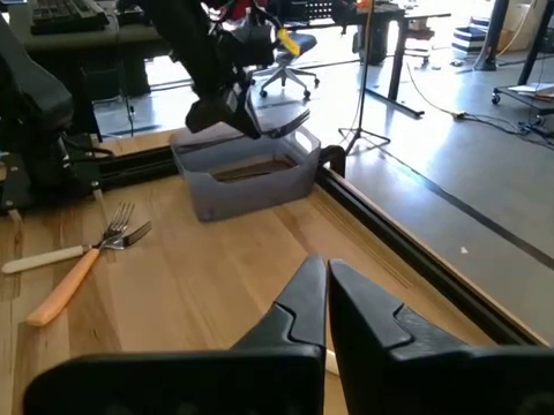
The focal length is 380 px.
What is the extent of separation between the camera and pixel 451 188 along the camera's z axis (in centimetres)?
214.8

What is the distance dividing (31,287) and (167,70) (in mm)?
3558

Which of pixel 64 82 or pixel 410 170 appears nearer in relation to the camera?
pixel 64 82

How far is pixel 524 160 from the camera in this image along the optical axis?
241.0 cm

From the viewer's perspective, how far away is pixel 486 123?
291.3 centimetres

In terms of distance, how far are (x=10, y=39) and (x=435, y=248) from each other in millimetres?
1695

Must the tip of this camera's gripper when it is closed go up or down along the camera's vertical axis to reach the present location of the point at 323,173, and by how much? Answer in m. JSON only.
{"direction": "up", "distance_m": 0.073}

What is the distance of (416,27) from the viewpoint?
13.372 ft

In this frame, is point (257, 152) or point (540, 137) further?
point (540, 137)

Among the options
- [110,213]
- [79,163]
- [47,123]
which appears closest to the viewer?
[47,123]

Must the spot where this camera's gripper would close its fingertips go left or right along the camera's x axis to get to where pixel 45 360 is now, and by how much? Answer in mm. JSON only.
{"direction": "left", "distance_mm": 229}

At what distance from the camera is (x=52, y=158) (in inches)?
21.09

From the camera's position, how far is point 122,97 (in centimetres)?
334.2

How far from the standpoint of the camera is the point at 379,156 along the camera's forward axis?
2.49 meters

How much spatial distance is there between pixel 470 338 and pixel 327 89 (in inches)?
137.35

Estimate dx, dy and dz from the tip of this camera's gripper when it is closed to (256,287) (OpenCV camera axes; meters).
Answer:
(-0.038, 0.071, 0.312)

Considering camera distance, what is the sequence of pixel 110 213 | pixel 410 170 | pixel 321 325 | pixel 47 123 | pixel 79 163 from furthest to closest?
pixel 410 170 > pixel 79 163 > pixel 110 213 > pixel 47 123 > pixel 321 325

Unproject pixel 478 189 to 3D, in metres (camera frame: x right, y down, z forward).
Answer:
(1.181, -0.105, 2.130)

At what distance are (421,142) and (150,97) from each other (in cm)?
237.1

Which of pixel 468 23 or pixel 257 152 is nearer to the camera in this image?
pixel 257 152

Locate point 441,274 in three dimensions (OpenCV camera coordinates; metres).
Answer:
(0.183, 0.075, 0.407)

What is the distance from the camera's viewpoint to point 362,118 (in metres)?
2.97

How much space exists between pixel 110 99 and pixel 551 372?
3688 mm

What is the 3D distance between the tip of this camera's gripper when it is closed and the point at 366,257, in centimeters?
36.2

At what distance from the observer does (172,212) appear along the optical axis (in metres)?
0.54

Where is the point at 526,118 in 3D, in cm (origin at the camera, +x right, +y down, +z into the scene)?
(206.5, -74.0, 297.0)

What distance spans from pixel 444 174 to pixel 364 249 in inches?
80.73
